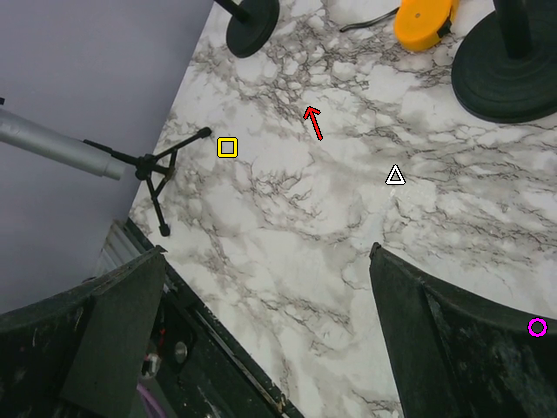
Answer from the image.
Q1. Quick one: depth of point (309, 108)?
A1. ~44.0cm

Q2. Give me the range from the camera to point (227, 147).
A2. ~53.7cm

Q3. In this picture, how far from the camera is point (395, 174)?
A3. ~34.6cm

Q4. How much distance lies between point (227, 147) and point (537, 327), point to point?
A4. ~50.7cm

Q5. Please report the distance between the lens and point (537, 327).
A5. ~6.2cm

